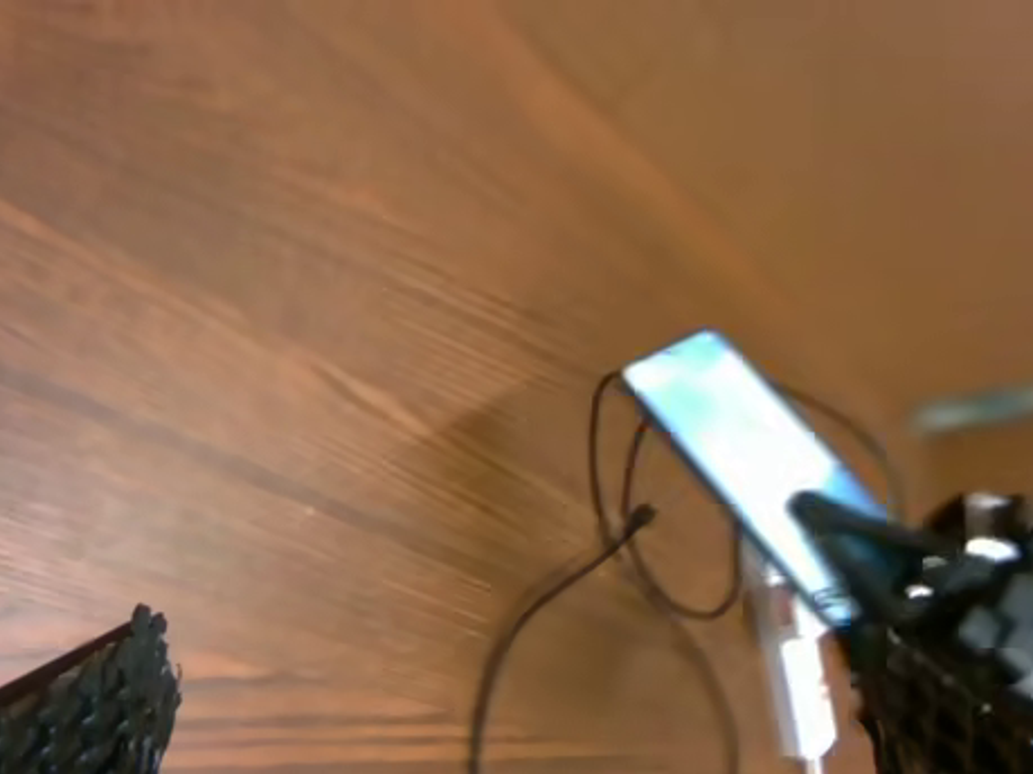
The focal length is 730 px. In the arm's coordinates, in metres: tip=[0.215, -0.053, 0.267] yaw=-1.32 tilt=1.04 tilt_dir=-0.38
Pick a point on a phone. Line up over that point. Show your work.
Phone: pixel (748, 446)
Where the gripper would land: (17, 645)
Offset right in the picture ≈ 0.271 m
Offset up in the picture ≈ 0.102 m
Picture right, in the arm's axes = (cos(yaw), sin(yaw)) = (cos(-1.32), sin(-1.32)) = (0.248, -0.969)
Picture up, in the arm's axes = (-sin(yaw), cos(yaw)) = (0.969, 0.248)
Move = offset right × picture right + offset up × picture up = 0.271 × (0.248, -0.969) + 0.102 × (0.969, 0.248) = (0.166, -0.237) m
Target = tip + move = (0.215, -0.053) + (0.166, -0.237) = (0.381, -0.290) m
Distance to move = √(0.166² + (-0.237)²) = 0.289 m
Lined up before the move (within 0.02 m)? 0.289 ≥ 0.02, so no
